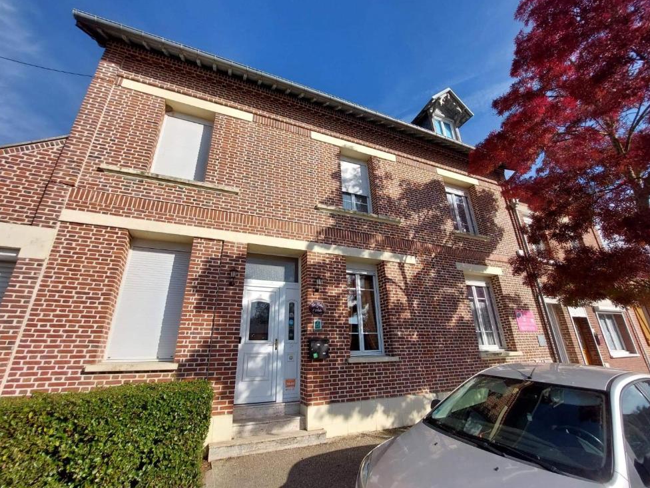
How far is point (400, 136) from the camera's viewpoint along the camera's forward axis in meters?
8.56

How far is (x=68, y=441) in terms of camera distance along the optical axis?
2.93 meters

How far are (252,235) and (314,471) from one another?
402cm

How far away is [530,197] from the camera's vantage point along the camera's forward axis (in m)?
7.17

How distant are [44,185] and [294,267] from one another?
4.59m

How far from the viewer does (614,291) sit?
19.9 ft

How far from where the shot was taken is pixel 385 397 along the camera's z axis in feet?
18.7

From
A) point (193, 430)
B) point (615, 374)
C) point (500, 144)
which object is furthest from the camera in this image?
point (500, 144)

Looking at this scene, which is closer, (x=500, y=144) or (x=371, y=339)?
(x=371, y=339)

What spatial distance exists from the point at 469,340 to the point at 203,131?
8223mm

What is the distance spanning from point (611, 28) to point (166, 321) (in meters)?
10.3

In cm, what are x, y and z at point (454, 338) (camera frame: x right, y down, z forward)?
(317, 231, 679)

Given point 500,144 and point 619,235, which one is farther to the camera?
point 500,144

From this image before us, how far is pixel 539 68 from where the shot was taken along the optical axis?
6.38 metres

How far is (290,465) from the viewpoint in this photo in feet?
13.2

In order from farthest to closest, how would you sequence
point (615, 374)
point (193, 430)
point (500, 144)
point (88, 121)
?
1. point (500, 144)
2. point (88, 121)
3. point (193, 430)
4. point (615, 374)

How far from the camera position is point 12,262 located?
4.30m

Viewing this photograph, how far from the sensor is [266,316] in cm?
563

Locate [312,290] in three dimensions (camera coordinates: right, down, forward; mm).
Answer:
(-271, 962, 5764)

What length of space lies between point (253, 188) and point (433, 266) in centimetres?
494

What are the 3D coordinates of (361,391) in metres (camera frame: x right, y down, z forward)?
(0.74, 2.94, 5.55)

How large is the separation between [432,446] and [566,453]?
38.0 inches

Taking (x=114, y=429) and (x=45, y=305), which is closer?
(x=114, y=429)
